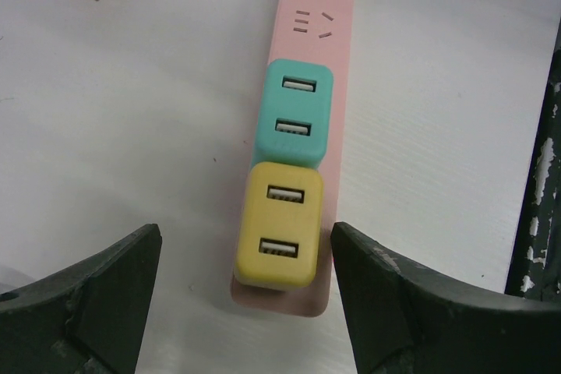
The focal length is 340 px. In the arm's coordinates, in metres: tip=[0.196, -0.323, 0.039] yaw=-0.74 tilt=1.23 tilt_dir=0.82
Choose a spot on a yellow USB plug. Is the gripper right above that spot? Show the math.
Yellow USB plug: pixel (280, 224)
Going straight down, the gripper lands at: (246, 230)
Offset right in the image ≈ 0.010 m
Offset up in the image ≈ -0.007 m
Image right, in the arm's axes = (cos(yaw), sin(yaw)) = (cos(-0.74), sin(-0.74)) = (0.738, -0.674)
Image up, in the arm's axes = (-sin(yaw), cos(yaw)) = (0.674, 0.738)
Move = offset right × image right + offset up × image up = 0.010 × (0.738, -0.674) + (-0.007) × (0.674, 0.738) = (0.003, -0.012) m
Goal = tip + move = (0.196, -0.323) + (0.003, -0.012) = (0.199, -0.335) m
Length of the move = √(0.003² + (-0.012)²) = 0.012 m
Lined up (within 0.02 m)? 0.012 < 0.02, so yes
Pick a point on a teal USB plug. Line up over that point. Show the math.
Teal USB plug: pixel (297, 97)
Going straight down, the gripper lands at: (246, 230)
Offset right in the image ≈ 0.017 m
Offset up in the image ≈ 0.039 m
Image right, in the arm's axes = (cos(yaw), sin(yaw)) = (cos(-0.74), sin(-0.74)) = (0.738, -0.674)
Image up, in the arm's axes = (-sin(yaw), cos(yaw)) = (0.674, 0.738)
Move = offset right × image right + offset up × image up = 0.017 × (0.738, -0.674) + 0.039 × (0.674, 0.738) = (0.039, 0.017) m
Goal = tip + move = (0.196, -0.323) + (0.039, 0.017) = (0.235, -0.306) m
Length of the move = √(0.039² + 0.017²) = 0.043 m
Lined up to begin with (within 0.02 m)? 0.043 ≥ 0.02, so no
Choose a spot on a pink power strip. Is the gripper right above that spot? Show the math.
Pink power strip: pixel (312, 21)
Going straight down, the gripper lands at: (246, 230)
Offset right in the image ≈ 0.037 m
Offset up in the image ≈ 0.119 m
Image right, in the arm's axes = (cos(yaw), sin(yaw)) = (cos(-0.74), sin(-0.74)) = (0.738, -0.674)
Image up, in the arm's axes = (-sin(yaw), cos(yaw)) = (0.674, 0.738)
Move = offset right × image right + offset up × image up = 0.037 × (0.738, -0.674) + 0.119 × (0.674, 0.738) = (0.108, 0.063) m
Goal = tip + move = (0.196, -0.323) + (0.108, 0.063) = (0.304, -0.260) m
Length of the move = √(0.108² + 0.063²) = 0.125 m
Lined up (within 0.02 m)? 0.125 ≥ 0.02, so no
